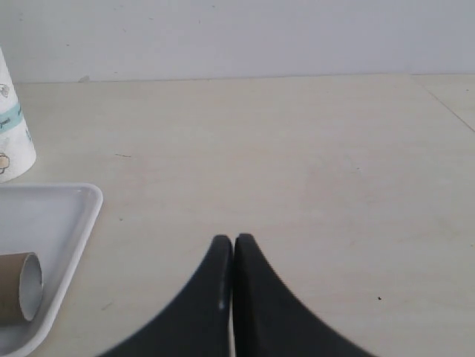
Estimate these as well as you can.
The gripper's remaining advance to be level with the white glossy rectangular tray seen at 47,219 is 8.7 inches.
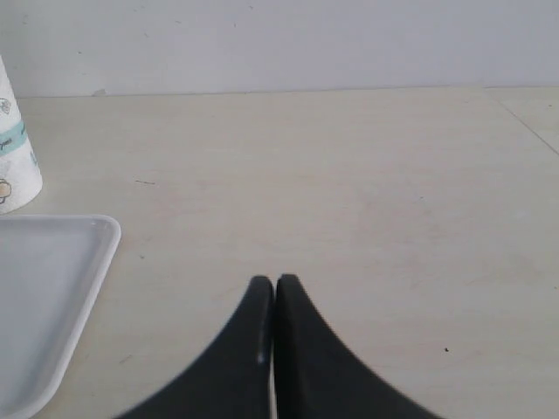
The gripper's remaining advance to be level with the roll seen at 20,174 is 11.6 inches.
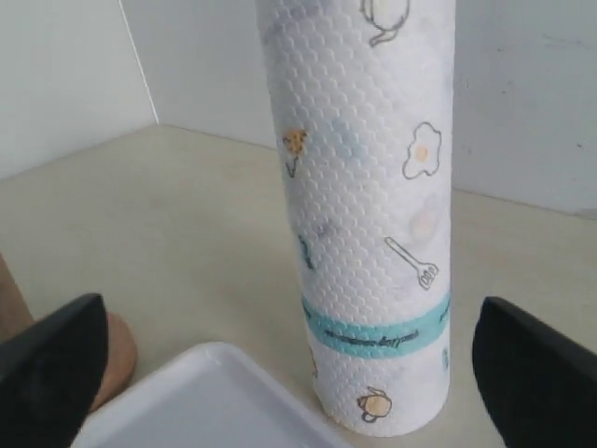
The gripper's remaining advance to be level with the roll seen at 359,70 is 2.8 inches.
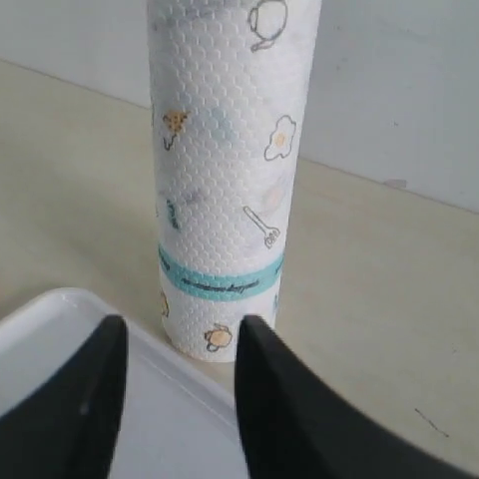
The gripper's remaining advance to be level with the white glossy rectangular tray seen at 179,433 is 4.8 inches.
